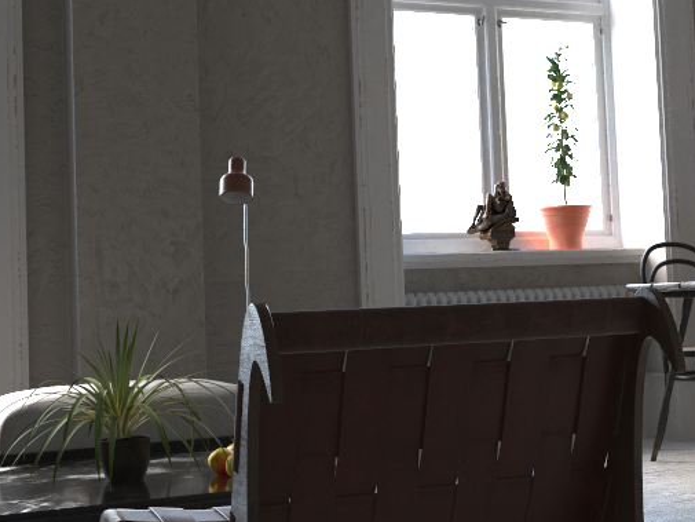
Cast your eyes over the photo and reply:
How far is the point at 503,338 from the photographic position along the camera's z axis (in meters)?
1.38

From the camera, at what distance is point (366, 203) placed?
5.08 meters

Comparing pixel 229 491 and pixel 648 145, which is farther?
pixel 648 145

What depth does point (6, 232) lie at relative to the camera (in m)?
4.56

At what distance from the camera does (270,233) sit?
16.2 feet

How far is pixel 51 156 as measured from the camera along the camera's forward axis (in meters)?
4.65

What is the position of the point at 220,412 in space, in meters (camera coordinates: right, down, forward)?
(-0.38, 0.46, 3.72)

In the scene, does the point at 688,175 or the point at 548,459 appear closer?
the point at 548,459

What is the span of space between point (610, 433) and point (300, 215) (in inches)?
140

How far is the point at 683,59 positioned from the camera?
5696mm

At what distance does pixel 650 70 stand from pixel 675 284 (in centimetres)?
141

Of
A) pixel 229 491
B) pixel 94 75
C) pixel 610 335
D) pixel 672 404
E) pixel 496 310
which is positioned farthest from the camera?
pixel 672 404

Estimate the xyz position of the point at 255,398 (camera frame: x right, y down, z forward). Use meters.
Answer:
(-0.10, 0.14, 1.29)

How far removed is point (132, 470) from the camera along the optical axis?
3.00 m

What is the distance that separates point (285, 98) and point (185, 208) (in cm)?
70

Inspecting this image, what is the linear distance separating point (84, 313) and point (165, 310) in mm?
296

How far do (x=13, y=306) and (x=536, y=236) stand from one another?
8.24 ft

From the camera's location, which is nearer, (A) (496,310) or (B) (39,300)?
(A) (496,310)

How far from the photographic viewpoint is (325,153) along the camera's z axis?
5050mm

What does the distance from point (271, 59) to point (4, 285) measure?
4.54 ft

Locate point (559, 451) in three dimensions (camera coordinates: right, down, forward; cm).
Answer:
(26, 23, 150)

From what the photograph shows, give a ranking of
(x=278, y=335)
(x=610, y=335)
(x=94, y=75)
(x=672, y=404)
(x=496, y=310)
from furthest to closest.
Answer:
(x=672, y=404) > (x=94, y=75) > (x=610, y=335) > (x=496, y=310) > (x=278, y=335)

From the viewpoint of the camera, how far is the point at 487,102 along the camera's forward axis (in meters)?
5.77
